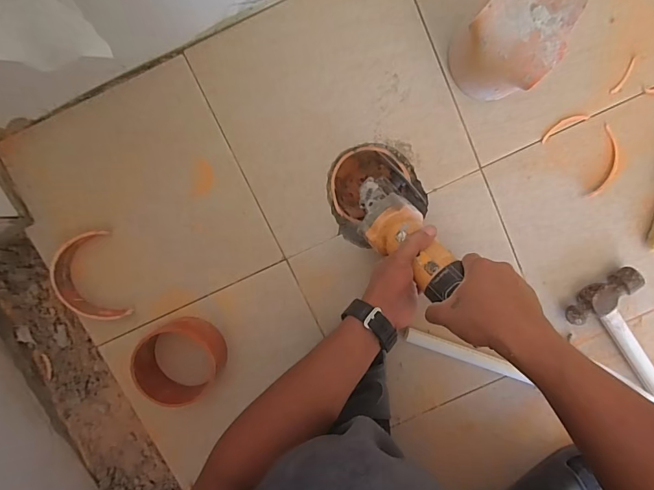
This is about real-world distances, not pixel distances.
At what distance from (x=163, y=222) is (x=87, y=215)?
10.0cm

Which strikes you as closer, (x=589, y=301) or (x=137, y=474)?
(x=589, y=301)

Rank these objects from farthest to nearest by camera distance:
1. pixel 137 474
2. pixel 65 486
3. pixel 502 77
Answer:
pixel 137 474 > pixel 65 486 > pixel 502 77

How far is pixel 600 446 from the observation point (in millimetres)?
284

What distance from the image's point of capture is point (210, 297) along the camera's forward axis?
55.9 cm

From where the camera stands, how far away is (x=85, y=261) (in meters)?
0.550

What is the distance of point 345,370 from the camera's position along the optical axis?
0.425m

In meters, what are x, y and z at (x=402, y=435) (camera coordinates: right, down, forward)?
(0.115, 0.290, 0.567)

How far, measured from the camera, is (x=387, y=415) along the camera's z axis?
0.516m

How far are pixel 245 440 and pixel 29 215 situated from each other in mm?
414

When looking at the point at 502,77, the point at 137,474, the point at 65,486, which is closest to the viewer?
the point at 502,77

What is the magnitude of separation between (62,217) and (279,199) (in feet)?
0.938

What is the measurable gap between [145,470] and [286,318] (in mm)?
316

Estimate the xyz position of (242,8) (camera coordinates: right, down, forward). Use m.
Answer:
(-0.099, -0.283, 0.513)

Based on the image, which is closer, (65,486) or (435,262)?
(435,262)

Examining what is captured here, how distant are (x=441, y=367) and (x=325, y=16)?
50.2 centimetres

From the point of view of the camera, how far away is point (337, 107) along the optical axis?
538 mm

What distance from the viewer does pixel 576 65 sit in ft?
1.710

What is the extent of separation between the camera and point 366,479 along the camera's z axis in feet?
0.611

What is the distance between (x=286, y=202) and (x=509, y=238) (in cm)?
31.7

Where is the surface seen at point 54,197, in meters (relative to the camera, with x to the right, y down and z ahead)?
(-0.354, -0.059, 0.558)

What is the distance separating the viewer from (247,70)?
0.539 m

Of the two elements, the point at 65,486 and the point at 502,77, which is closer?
the point at 502,77
